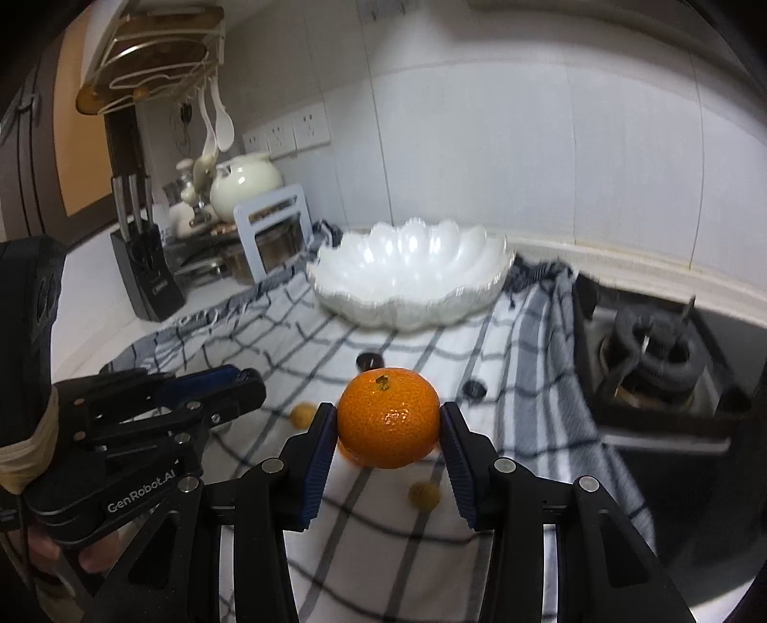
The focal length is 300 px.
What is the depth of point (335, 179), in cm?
53.5
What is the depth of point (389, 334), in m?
0.352
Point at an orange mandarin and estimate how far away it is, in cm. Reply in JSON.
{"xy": [389, 417], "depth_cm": 10.4}
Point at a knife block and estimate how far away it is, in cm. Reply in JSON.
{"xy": [146, 269], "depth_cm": 44.5}
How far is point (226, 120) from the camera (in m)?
0.418
